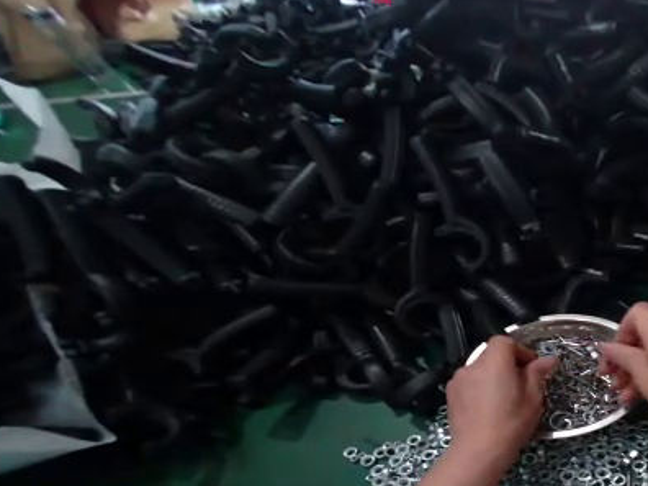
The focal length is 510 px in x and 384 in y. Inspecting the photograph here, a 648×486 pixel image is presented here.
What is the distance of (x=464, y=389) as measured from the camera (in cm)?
34.4

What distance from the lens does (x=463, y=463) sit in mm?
288

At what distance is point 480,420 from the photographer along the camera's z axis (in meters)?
0.315

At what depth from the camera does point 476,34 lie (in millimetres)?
555

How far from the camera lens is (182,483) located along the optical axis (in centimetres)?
52.5

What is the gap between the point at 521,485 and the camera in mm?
332

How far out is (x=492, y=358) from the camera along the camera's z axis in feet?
1.146

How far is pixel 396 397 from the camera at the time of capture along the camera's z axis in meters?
0.467
